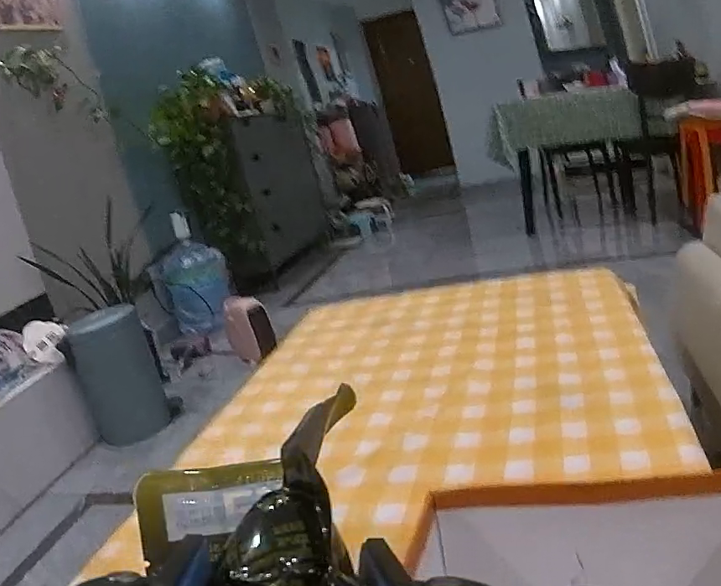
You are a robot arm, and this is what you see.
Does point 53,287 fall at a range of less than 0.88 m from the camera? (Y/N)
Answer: N
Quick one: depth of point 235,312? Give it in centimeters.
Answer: About 219.3 cm
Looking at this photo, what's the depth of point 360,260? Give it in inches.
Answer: About 141.6 in
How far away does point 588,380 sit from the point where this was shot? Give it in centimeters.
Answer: About 68.3 cm
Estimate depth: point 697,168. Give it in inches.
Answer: About 98.7 in
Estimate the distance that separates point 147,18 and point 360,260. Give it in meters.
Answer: About 1.820 m
